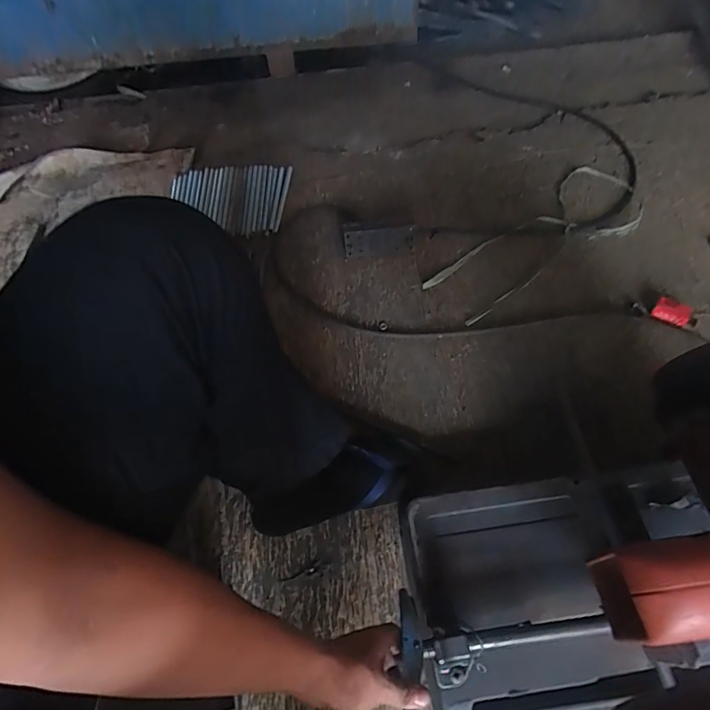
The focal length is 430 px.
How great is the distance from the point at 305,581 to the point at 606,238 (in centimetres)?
79.1

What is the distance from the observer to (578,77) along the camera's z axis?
108.4cm

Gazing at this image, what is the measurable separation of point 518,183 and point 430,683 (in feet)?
2.81

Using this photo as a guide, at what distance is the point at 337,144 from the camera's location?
1.06 metres

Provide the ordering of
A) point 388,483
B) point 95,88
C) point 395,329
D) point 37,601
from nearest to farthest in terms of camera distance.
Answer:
point 37,601, point 388,483, point 395,329, point 95,88

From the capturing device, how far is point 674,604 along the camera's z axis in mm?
156

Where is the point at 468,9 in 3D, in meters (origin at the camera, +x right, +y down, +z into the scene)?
(0.281, -0.857, 1.077)

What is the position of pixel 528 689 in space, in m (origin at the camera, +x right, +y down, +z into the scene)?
(0.181, 0.348, 0.453)

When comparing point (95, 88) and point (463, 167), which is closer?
point (463, 167)

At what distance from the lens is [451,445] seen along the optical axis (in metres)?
0.65

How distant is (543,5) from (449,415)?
47.70 inches

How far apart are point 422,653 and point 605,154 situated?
3.206 feet

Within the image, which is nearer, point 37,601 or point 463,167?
point 37,601

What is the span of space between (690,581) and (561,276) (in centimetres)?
70.5

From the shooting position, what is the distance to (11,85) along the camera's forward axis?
1.30 meters

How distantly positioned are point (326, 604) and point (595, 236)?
78.3 cm

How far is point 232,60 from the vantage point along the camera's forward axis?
1.07m

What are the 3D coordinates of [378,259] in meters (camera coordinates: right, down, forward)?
(0.045, -0.181, 0.828)

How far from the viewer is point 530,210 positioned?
0.85 meters

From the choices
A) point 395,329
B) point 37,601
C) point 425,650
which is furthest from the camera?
point 395,329

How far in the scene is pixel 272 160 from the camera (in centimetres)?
97.6

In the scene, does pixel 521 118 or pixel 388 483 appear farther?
pixel 521 118

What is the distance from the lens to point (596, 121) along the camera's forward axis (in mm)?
968
